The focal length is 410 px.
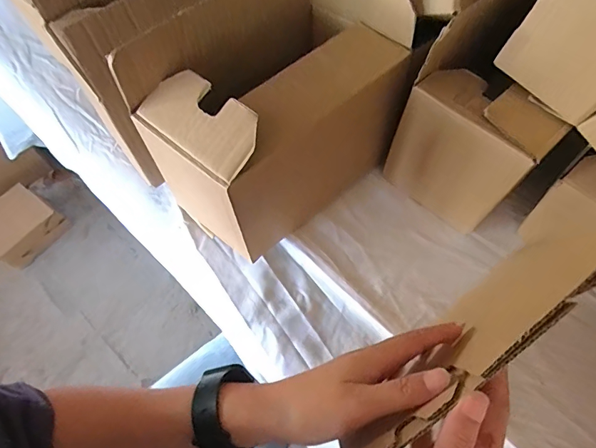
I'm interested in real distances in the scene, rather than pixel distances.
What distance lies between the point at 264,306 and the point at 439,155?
25.4 centimetres

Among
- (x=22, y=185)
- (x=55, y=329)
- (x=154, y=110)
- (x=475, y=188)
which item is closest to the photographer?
(x=154, y=110)

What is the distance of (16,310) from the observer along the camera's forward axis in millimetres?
1125

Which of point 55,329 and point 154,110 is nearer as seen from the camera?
point 154,110

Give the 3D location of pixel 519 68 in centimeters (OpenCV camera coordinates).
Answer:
(20.0, -14.0, 37.1)

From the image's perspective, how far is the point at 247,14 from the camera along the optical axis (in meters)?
0.404

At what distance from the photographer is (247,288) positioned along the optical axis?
0.475 m

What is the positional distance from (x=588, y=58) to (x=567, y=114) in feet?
0.178

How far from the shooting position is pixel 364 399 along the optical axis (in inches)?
10.09

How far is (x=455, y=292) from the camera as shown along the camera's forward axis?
0.477m

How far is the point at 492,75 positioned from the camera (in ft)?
1.313

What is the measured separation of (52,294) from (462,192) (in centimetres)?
110.4

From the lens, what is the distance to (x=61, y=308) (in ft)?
3.636

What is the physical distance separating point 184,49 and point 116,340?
2.979ft

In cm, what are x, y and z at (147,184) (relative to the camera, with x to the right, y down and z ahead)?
(-19.4, -5.1, 53.2)

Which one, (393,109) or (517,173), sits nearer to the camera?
(517,173)

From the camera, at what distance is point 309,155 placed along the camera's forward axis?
16.32 inches

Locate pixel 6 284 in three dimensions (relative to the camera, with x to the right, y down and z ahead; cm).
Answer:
(-80.5, 16.6, 113.6)

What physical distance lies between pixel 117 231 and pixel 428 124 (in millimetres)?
1002

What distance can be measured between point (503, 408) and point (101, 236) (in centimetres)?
114.6

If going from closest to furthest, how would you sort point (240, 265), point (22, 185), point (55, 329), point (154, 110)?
point (154, 110) < point (240, 265) < point (55, 329) < point (22, 185)

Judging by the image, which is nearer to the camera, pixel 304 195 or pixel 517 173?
pixel 517 173

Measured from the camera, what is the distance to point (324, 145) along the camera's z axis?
0.420 metres
